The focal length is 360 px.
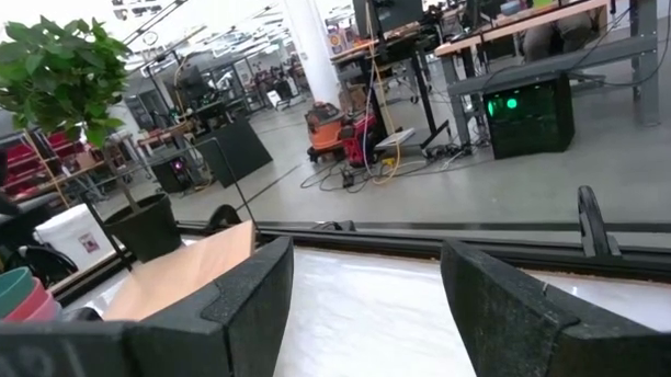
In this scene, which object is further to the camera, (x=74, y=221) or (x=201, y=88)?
(x=201, y=88)

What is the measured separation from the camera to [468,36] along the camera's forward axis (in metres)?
2.52

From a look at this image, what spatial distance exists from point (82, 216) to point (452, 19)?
3960 millimetres

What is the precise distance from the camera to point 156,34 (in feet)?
16.48

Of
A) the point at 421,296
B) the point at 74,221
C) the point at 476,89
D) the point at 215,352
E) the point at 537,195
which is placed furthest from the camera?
the point at 74,221

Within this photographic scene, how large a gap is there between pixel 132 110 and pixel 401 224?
4.25 metres

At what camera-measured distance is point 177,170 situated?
5169 mm

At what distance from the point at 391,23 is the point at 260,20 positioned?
2880 mm

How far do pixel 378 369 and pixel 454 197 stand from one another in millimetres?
2222

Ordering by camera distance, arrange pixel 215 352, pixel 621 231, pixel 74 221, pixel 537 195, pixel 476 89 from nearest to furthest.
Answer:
pixel 215 352 → pixel 621 231 → pixel 537 195 → pixel 476 89 → pixel 74 221

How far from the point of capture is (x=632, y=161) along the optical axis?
1948 mm

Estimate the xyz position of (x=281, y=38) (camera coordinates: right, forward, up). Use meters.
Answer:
(-0.805, 5.305, 2.228)

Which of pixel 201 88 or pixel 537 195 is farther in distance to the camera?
pixel 201 88

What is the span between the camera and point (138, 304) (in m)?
0.44

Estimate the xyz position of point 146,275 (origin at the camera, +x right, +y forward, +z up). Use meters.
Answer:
(-0.276, 0.515, -0.127)

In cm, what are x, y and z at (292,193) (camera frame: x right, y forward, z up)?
(-45.6, 377.0, -5.4)

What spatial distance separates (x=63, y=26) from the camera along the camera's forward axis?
0.58 metres

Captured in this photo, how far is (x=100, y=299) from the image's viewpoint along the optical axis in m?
0.64

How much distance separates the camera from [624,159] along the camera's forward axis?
2.00 metres

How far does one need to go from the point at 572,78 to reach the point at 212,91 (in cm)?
425.9

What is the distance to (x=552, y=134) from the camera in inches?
91.81

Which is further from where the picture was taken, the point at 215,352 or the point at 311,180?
the point at 311,180

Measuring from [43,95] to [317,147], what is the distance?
3.45 meters
